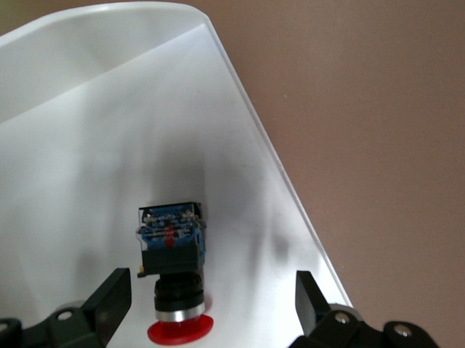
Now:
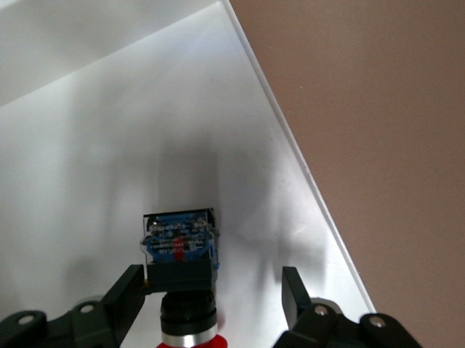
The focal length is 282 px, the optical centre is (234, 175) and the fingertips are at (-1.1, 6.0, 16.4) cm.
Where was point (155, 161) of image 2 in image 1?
[148, 162]
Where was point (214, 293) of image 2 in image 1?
[202, 276]
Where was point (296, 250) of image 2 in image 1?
[274, 239]
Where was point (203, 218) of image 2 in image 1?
[190, 210]
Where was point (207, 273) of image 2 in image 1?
[194, 257]
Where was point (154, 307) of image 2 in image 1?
[149, 288]
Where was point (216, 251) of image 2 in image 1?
[203, 241]
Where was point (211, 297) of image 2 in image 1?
[198, 280]
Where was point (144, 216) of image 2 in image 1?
[139, 209]
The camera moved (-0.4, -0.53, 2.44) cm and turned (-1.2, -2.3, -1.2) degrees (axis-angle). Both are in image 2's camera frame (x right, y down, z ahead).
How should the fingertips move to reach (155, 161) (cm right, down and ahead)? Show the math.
In image 1: (148, 162)
Lens distortion: small
With the camera's turn undone = (148, 162) rotated by (1.2, 2.3, 1.2) degrees = (160, 155)
Parallax in y = 155 − 161 = -6 px, too small to triangulate
Depth ≈ 18.7 cm
Right of the camera = (x − centre x) × depth / focal length = (155 − 234) × 18.7 / 282 = -5.2 cm
Down from the camera = (y − centre y) × depth / focal length = (161 − 175) × 18.7 / 282 = -0.9 cm
From the fingertips = (right, down, depth) − fingertips = (-5.2, -0.9, 18.7) − (-1.1, 6.0, 16.4) = (-4.1, -6.9, 2.3) cm
Would the fingertips close on that exact spot? no
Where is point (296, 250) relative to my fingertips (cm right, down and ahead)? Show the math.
In image 1: (274, 239)
Lens distortion: small
With the camera's turn undone = (274, 239) rotated by (1.2, 2.3, 1.2) degrees = (284, 234)
Parallax in y = 234 − 250 = -16 px
Pixels from centre = 234 − 175 = 59 px
Depth = (focal length × move down − pixels from centre × move ahead) / parallax = (282 × (-0.53) − 59 × 2.44) / (-16) = (-149.46 − 143.96) / (-16) = -293.42 / (-16) = 18.3 cm
Right of the camera = (x − centre x) × depth / focal length = (296 − 234) × 18.3 / 282 = 4.0 cm
Down from the camera = (y − centre y) × depth / focal length = (250 − 175) × 18.3 / 282 = 4.9 cm
From the fingertips = (right, down, depth) − fingertips = (4.0, 4.9, 18.3) − (-1.1, 6.0, 16.4) = (5.1, -1.1, 1.9) cm
Would the fingertips close on that exact spot? no
